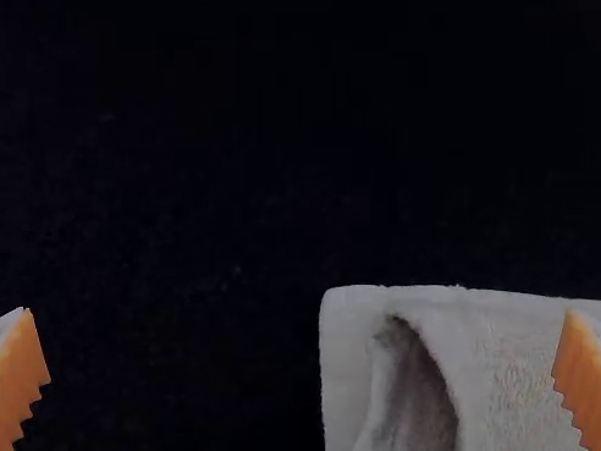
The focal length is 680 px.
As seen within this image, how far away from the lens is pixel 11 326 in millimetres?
114

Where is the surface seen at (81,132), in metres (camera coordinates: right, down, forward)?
(-0.086, -0.036, 0.249)

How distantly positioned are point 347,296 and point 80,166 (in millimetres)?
110

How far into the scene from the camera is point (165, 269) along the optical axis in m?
0.23

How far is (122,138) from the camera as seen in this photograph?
0.824 ft

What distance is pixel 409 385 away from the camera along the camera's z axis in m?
0.23

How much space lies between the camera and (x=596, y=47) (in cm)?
35.0

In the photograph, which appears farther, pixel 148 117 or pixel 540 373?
pixel 148 117

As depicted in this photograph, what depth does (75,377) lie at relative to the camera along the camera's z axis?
20.5 cm

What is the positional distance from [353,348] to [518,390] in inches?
2.50

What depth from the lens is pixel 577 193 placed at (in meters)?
0.29

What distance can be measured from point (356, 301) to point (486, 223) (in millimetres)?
72

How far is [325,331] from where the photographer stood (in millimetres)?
229

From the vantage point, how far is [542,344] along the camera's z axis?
0.792 ft

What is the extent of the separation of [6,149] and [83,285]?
66 mm

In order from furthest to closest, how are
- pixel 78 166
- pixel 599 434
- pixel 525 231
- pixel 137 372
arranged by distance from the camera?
pixel 525 231, pixel 78 166, pixel 137 372, pixel 599 434

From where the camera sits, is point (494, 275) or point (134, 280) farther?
point (494, 275)

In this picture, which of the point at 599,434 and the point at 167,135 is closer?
the point at 599,434

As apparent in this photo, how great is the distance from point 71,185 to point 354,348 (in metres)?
0.12

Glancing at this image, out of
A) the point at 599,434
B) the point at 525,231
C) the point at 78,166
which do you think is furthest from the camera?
the point at 525,231

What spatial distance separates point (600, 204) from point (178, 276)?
19.5 centimetres

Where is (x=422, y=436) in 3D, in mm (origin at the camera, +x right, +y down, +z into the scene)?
(41, 72, 216)

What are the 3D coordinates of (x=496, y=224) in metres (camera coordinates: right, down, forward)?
(0.081, 0.000, 0.270)
